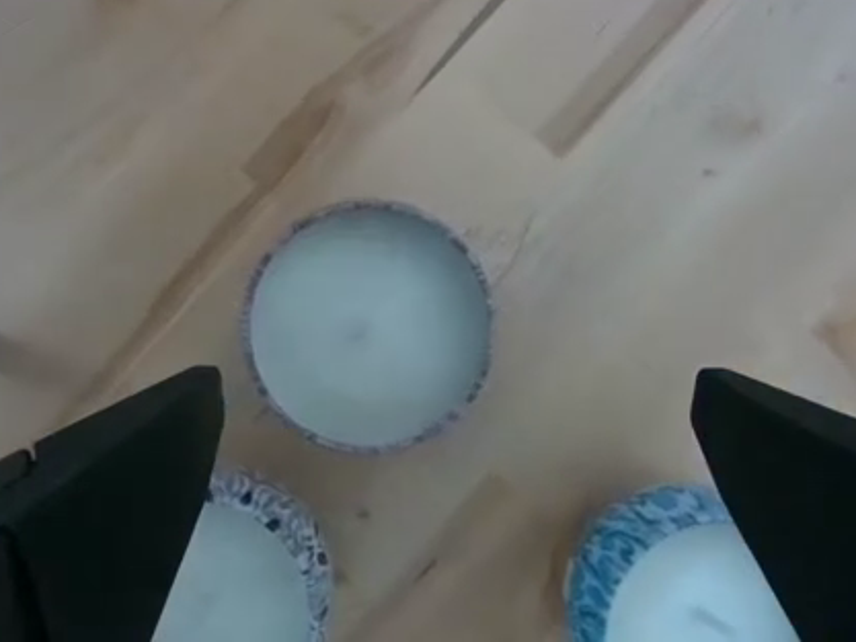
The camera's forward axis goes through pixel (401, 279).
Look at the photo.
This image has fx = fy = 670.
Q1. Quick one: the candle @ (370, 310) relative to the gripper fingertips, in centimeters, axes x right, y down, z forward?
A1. (-1.8, -1.1, 5.1)

